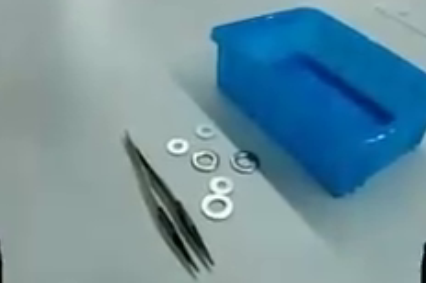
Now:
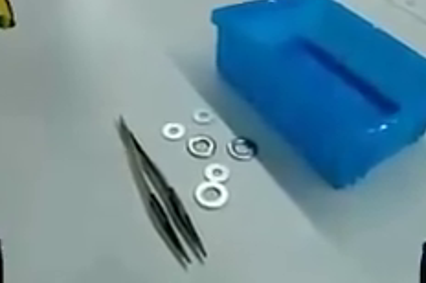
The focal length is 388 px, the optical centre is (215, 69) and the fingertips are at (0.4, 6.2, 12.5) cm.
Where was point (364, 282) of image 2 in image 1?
out of view
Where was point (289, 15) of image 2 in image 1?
[285, 31]
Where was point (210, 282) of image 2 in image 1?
out of view
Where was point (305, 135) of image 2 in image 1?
[305, 146]
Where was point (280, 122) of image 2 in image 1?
[280, 135]
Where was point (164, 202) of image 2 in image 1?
[172, 215]
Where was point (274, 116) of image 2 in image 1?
[275, 130]
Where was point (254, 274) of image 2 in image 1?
[259, 282]
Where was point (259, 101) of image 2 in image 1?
[260, 116]
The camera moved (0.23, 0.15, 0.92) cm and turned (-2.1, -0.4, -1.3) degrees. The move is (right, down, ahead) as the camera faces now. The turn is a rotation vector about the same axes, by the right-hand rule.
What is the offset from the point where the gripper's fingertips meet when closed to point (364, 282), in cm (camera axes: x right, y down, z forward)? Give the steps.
Match in image 1: out of view, so can't triangulate
Estimated depth ≈ 17.6 cm
Right of the camera ≈ 8.1 cm
Down from the camera ≈ 11.5 cm
From the fingertips = (right, down, depth) − fingertips = (8.1, 11.5, 17.6) − (0.4, 6.2, 12.5) = (7.7, 5.3, 5.1) cm
If I closed now, would that point be between the fingertips? no
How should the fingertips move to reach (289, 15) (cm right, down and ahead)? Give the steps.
Match in image 1: (285, 31)
Lens distortion: small
Corrected for the turn = (285, 31) rotated by (2.1, 0.4, 1.3) degrees = (289, 18)
Parallax in y = 18 − 15 = 3 px, too small to triangulate
Estimated depth ≈ 35.5 cm
Right of the camera ≈ 6.9 cm
Down from the camera ≈ -5.1 cm
From the fingertips = (right, down, depth) − fingertips = (6.9, -5.1, 35.5) − (0.4, 6.2, 12.5) = (6.5, -11.3, 23.0) cm
If I closed now, would that point be between the fingertips? no
